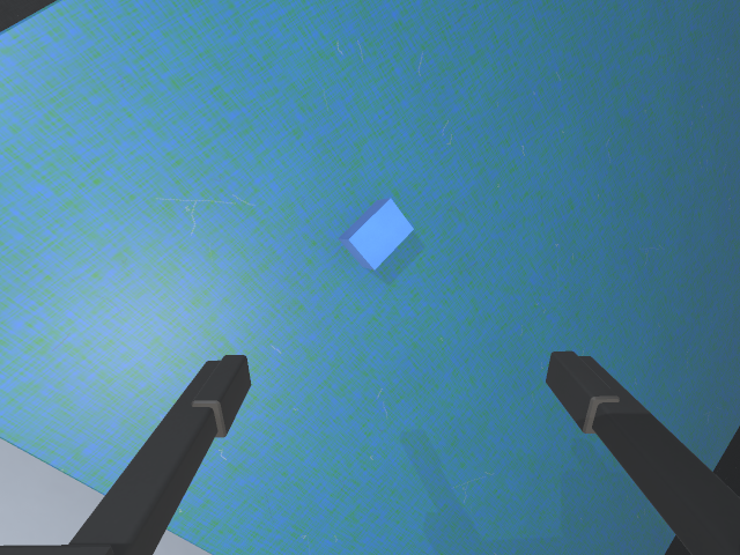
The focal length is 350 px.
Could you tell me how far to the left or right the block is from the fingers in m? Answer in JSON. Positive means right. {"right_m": -0.004}
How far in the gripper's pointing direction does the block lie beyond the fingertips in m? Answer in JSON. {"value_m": 0.148}
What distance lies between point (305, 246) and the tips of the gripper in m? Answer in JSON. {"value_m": 0.156}
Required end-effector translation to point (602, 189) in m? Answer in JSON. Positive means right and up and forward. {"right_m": 0.242, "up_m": 0.022, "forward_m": 0.291}
